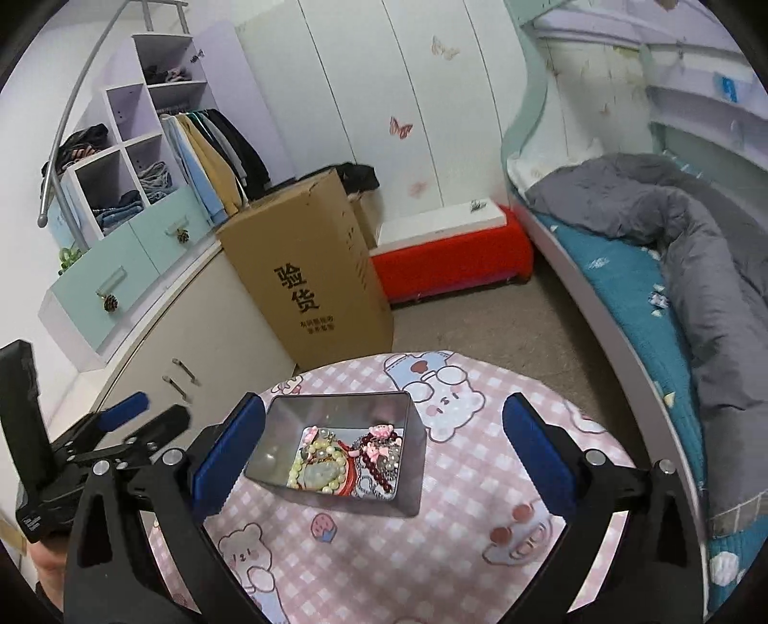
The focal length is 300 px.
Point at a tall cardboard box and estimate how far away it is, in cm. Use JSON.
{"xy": [297, 250], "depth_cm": 98.9}
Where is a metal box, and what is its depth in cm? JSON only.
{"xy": [289, 414], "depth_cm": 28.9}
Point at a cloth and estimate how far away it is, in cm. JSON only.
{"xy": [460, 562], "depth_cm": 16.4}
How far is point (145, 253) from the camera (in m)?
0.744
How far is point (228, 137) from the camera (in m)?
1.102
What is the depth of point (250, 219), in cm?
90.9
